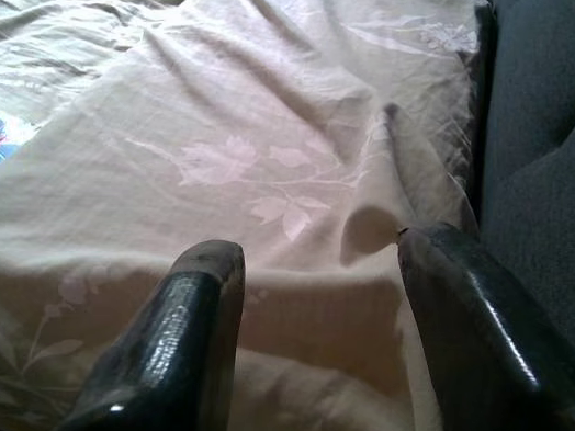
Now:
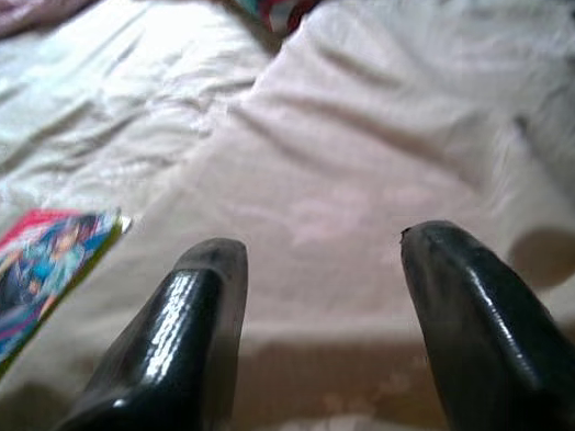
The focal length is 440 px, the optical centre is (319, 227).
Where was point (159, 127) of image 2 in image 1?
[71, 31]
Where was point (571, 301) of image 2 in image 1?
[376, 266]
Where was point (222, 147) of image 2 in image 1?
[130, 75]
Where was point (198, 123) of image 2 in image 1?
[115, 35]
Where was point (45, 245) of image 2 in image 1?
out of view
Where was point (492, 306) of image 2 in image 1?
on the gripper
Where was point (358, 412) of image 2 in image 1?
hidden
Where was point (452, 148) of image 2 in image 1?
[335, 121]
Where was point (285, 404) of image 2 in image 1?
hidden
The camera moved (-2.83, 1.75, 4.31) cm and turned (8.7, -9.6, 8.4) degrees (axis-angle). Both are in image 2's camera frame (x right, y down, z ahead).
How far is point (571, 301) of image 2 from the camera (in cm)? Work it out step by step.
Match in image 1: (376, 266)
Lens distortion: small
With the camera's turn undone = (376, 266) rotated by (-8.7, 9.6, -8.4) degrees = (466, 323)
Parallax in x = 466 - 571 = -105 px
Pixels from centre = 466 - 319 = 147 px
Depth = (focal length * move right - pixels from centre * move ahead) / parallax = (440 * (-2.83) - 147 * 4.31) / (-105) = (-1245.2 - 633.57) / (-105) = -1878.77 / (-105) = 17.9 cm
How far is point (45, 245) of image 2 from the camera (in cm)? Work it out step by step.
Match in image 1: out of view, so can't triangulate
Depth ~ 47.9 cm
